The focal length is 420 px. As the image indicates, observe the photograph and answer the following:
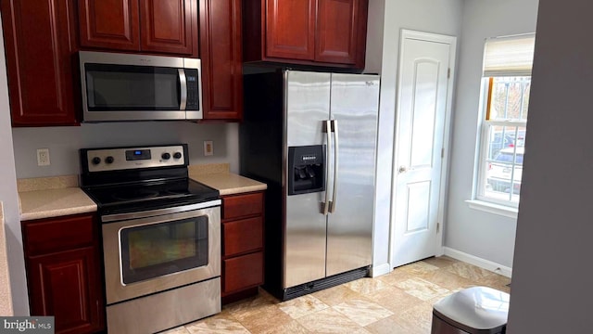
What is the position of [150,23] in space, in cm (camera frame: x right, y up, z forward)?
(-92, 90, 265)

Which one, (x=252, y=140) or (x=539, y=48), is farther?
(x=252, y=140)

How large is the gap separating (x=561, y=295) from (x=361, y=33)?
2.93 meters

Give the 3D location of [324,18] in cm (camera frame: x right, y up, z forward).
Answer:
(21, 112, 319)

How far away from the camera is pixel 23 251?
7.06 feet

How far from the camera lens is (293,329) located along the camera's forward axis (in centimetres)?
277

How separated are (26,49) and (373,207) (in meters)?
2.62

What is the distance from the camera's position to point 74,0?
2.41 m

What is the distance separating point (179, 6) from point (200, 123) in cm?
84

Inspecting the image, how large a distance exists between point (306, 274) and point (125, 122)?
1.71 metres

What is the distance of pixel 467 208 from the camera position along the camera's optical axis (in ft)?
13.0

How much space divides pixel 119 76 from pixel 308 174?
1.43 m

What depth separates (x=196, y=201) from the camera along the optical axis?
2678 mm

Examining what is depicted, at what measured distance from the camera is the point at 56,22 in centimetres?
237

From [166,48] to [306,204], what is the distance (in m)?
1.43

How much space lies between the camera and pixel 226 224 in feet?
9.50

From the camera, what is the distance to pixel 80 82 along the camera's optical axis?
8.04 ft

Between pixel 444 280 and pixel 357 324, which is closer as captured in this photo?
pixel 357 324

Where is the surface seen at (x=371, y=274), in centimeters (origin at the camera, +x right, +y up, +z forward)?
(64, -91, 360)

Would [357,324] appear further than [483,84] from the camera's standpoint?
No

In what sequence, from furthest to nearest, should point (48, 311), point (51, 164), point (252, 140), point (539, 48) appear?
point (252, 140) → point (51, 164) → point (48, 311) → point (539, 48)

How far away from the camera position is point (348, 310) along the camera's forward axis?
3.03 m

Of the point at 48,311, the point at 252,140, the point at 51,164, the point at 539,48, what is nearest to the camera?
the point at 539,48
